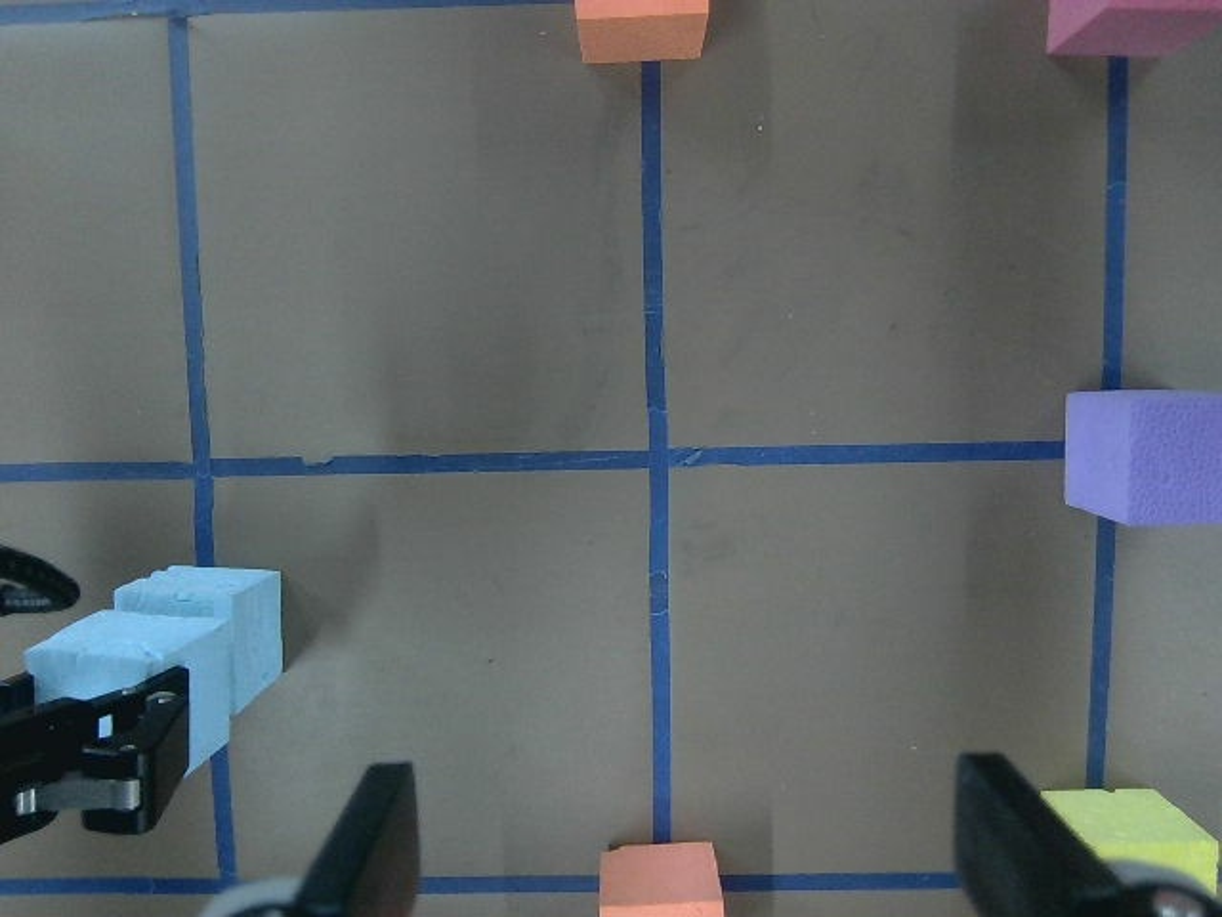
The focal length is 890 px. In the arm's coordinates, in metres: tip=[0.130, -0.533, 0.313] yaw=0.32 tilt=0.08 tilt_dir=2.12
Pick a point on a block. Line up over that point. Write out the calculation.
Block: at (646, 879)
Going straight down, the gripper lands at: (650, 545)
Error right in the picture: about -0.007 m
Error up in the picture: about -0.170 m
Picture right, in the arm's axes = (cos(yaw), sin(yaw)) = (cos(0.32), sin(0.32)) = (0.949, 0.315)
Picture up, in the arm's axes = (-sin(yaw), cos(yaw)) = (-0.315, 0.949)
Move = error right * picture right + error up * picture up = -0.007 * (0.949, 0.315) + (-0.170) * (-0.315, 0.949) = (0.047, -0.164) m
New position = tip + move = (0.130, -0.533) + (0.047, -0.164) = (0.177, -0.697) m
Distance to move = sqrt(0.047^2 + (-0.164)^2) = 0.171 m
Lined up to begin with (within 0.02 m)? 0.171 >= 0.02, so no
